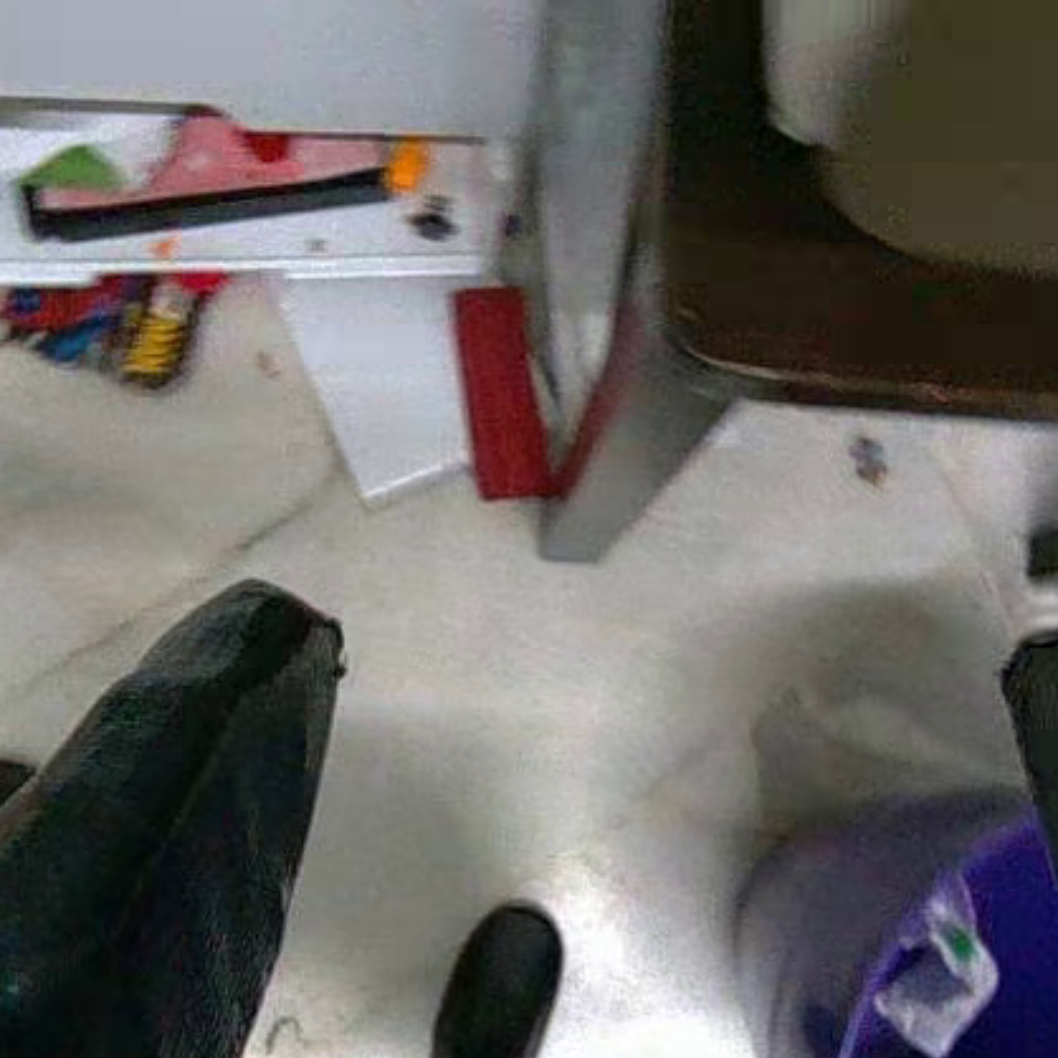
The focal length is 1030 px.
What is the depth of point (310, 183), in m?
0.633
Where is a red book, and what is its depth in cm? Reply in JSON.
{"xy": [499, 391], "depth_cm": 67.6}
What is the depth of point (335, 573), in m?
0.685
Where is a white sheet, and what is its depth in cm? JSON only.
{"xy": [373, 380], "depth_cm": 67.9}
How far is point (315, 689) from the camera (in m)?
0.095
